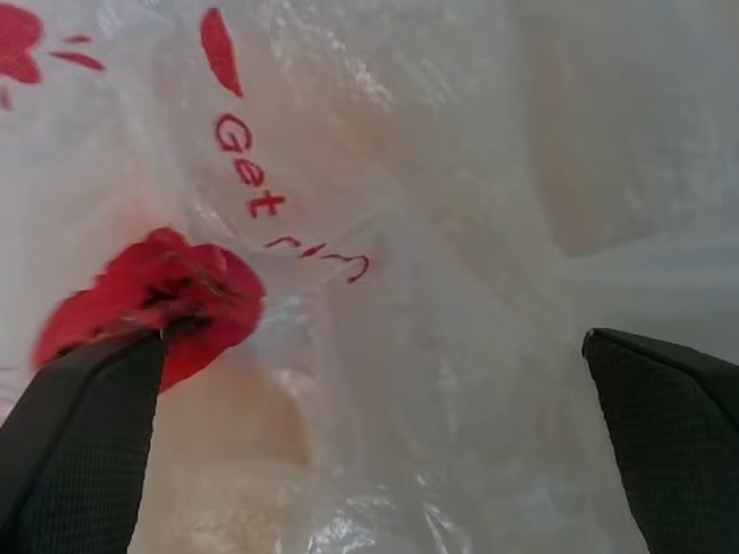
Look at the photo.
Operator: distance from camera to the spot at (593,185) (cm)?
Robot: It's 11.3 centimetres away.
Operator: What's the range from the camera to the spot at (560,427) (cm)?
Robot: Approximately 11.3 centimetres.
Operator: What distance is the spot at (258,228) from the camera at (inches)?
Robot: Depth: 4.5 inches.
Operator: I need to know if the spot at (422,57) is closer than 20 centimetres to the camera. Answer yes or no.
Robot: yes
